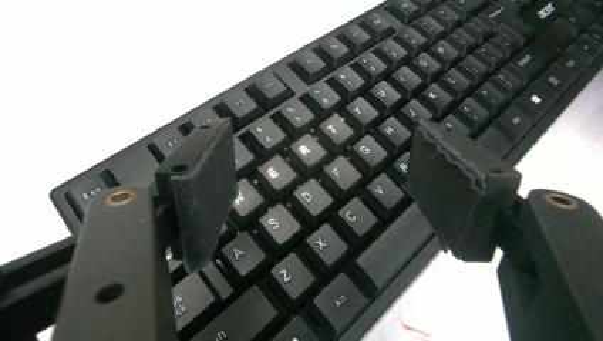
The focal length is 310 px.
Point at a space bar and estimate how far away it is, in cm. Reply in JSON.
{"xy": [388, 255], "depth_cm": 13.1}
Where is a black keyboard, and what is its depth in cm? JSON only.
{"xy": [478, 66], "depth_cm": 18.4}
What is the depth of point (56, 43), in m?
0.18
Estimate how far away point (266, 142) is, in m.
0.14
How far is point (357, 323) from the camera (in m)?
0.12
